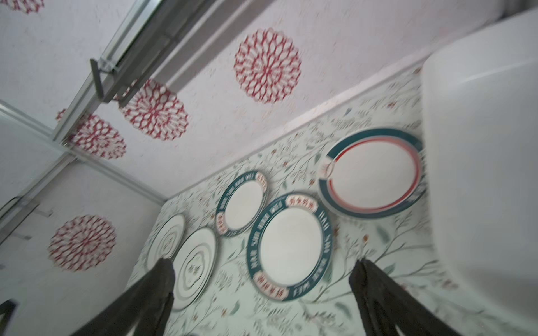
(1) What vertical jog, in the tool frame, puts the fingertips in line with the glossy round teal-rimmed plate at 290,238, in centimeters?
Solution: 20 centimeters down.
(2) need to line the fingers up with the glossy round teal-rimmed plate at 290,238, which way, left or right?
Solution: Right.
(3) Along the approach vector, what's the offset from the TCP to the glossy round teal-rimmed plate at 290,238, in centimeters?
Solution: 21 centimeters.
